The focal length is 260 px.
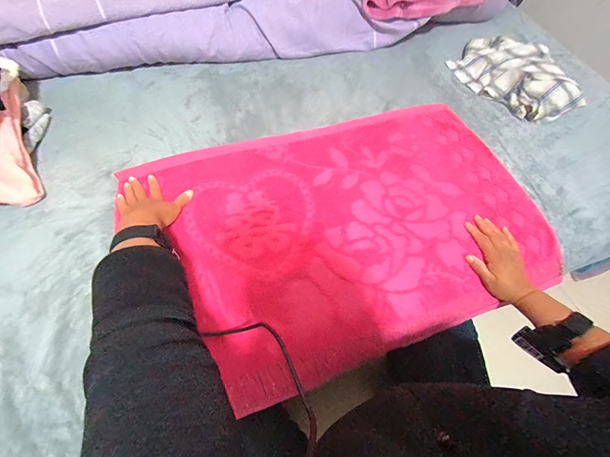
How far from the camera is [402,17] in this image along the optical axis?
66.2 centimetres

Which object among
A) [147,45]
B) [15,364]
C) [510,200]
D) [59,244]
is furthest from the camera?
[147,45]

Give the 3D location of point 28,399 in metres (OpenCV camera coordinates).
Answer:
(-0.349, 0.215, 0.328)

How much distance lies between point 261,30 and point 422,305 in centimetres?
69.0

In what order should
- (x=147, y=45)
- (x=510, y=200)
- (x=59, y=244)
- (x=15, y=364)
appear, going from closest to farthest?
1. (x=15, y=364)
2. (x=59, y=244)
3. (x=510, y=200)
4. (x=147, y=45)

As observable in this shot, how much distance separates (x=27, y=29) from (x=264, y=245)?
0.62 meters

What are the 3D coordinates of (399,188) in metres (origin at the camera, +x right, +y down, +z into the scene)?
(0.185, -0.079, 0.509)

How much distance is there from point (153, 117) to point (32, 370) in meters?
0.48

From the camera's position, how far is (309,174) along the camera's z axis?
514mm

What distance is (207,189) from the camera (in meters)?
0.49

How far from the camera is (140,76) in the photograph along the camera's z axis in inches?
24.16

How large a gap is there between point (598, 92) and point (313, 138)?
76.1 centimetres

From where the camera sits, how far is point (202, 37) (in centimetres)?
58.6

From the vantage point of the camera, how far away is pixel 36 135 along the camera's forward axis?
19.92 inches

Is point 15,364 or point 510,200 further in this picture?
point 510,200

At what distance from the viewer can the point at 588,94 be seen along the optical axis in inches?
26.97

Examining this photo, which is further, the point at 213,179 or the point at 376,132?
the point at 376,132

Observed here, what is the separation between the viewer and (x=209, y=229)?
17.65 inches

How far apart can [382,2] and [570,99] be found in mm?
491

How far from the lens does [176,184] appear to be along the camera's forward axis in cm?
48.6

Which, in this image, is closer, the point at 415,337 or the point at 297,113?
the point at 415,337

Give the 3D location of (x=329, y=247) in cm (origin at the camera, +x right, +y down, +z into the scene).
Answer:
(4.3, 3.2, 44.4)

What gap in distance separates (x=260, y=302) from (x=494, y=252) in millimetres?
410
